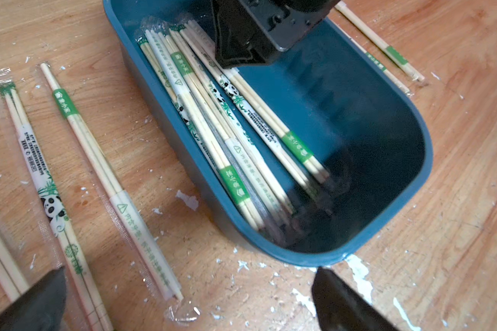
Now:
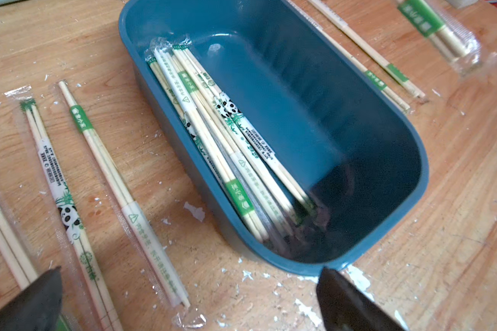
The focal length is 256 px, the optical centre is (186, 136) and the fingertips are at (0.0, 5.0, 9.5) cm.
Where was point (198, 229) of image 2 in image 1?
[191, 219]
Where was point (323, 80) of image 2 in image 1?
[320, 63]
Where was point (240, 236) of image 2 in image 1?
[235, 225]
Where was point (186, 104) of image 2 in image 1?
[179, 87]
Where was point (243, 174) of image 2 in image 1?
[239, 161]
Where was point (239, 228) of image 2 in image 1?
[234, 216]
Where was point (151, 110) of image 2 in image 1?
[141, 94]
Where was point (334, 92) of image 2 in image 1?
[333, 75]
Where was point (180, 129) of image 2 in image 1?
[172, 113]
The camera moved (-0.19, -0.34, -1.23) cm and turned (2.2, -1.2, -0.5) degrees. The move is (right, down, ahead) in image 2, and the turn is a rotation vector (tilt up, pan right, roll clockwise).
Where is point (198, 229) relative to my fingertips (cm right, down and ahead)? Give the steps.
Same point in image 1: (191, 219)
Lens distortion: small
Corrected for the turn = (191, 219) rotated by (-2.2, 1.2, 0.5) degrees = (196, 230)
Parallax in x = 196 - 198 = -2 px, too small to triangulate
Depth ~ 20.1 cm
Right of the camera ~ 0.9 cm
Down from the camera ~ 6.9 cm
From the fingertips = (right, down, depth) - fingertips = (0.9, 6.9, 20.1) - (0.0, 5.0, 9.5) = (0.9, 1.9, 10.6) cm
Is that point where the fingertips would close? no
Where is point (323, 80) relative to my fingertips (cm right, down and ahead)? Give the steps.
Same point in image 1: (320, 63)
Lens distortion: small
Corrected for the turn = (320, 63) rotated by (-2.2, 1.2, 0.5) degrees = (326, 74)
Parallax in y = 74 - 80 = -6 px, too small to triangulate
Depth ~ 23.8 cm
Right of the camera ~ 12.7 cm
Down from the camera ~ -4.8 cm
From the fingertips = (right, down, depth) - fingertips = (12.7, -4.8, 23.8) - (0.0, 5.0, 9.5) = (12.7, -9.8, 14.3) cm
Is that point where the fingertips would close? no
